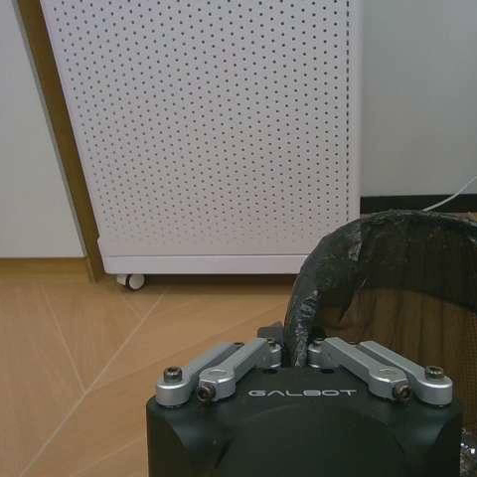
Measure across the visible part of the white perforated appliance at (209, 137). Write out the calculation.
Physical span: about 53.3 cm
Opposite edges: (76, 137), (358, 137)
Span in pixels = 358 - 76 = 282 px
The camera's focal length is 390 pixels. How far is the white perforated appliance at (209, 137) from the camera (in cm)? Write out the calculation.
Depth = focal length * physical span / span in pixels = 390 * 53.3 / 282 = 73.7 cm
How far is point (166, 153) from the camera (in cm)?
73.8
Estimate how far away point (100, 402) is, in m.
0.584
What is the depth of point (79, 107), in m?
0.728
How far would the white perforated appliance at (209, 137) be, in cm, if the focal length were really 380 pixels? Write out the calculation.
Depth = focal length * physical span / span in pixels = 380 * 53.3 / 282 = 71.8 cm
